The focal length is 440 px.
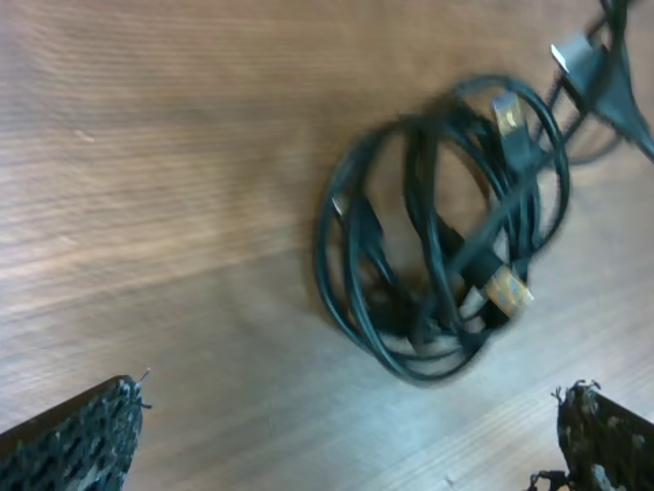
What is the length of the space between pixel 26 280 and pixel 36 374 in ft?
0.099

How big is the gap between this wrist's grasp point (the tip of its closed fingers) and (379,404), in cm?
12.9

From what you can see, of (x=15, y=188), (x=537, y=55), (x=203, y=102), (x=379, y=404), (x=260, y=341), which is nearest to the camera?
(x=15, y=188)

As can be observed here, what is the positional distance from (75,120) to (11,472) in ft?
0.359

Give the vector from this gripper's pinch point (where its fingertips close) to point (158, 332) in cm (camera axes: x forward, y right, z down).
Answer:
(6.5, -6.5, -0.3)

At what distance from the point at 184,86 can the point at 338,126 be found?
6.2 cm

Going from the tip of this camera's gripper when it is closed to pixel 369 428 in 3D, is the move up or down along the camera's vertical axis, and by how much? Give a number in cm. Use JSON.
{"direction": "down", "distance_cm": 5.5}

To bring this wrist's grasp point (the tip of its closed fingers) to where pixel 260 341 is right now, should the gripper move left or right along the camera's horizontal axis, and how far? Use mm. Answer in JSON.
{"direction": "left", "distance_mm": 32}

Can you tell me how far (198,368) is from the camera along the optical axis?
0.553ft

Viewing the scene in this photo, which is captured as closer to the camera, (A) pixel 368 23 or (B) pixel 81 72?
(B) pixel 81 72

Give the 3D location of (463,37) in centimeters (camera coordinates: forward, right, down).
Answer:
(21.5, 6.8, -10.3)

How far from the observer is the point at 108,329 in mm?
152

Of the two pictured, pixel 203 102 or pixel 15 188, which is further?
pixel 203 102

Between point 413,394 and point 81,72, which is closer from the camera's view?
point 81,72

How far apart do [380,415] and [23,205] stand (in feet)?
0.560

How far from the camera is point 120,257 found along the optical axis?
15.1 cm

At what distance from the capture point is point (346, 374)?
203 millimetres

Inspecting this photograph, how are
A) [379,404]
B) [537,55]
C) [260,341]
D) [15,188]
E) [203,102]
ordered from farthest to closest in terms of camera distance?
[537,55] > [379,404] > [260,341] > [203,102] > [15,188]

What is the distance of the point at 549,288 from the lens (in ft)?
0.903

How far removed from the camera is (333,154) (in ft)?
0.612

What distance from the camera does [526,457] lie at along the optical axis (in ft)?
0.936

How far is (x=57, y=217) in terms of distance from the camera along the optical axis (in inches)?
5.57

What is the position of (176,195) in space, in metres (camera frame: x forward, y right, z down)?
(0.158, -0.052, -0.017)

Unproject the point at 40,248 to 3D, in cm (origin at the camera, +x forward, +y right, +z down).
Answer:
(14.0, -8.7, 0.1)

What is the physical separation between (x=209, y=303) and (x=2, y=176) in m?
0.074

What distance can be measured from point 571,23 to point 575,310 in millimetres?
185

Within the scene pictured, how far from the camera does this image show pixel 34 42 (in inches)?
5.27
